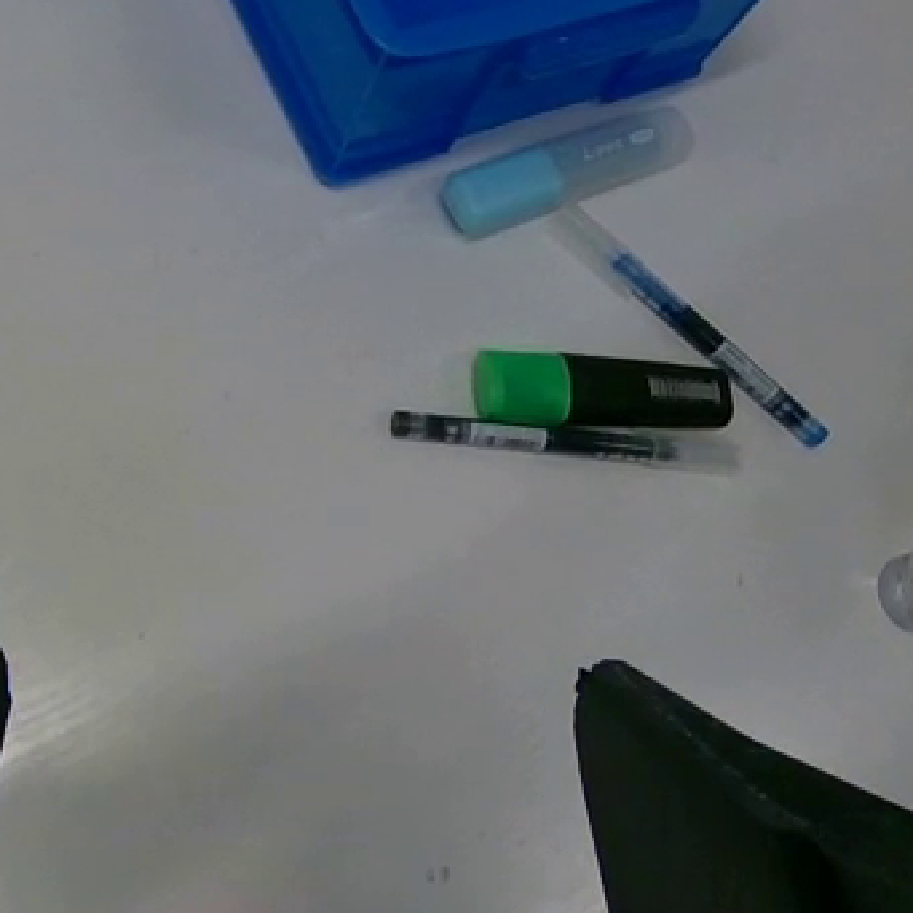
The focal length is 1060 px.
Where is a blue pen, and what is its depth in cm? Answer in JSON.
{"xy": [590, 242], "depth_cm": 42.4}
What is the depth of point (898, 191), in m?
0.472
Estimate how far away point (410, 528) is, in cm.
37.7
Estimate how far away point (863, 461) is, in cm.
43.4
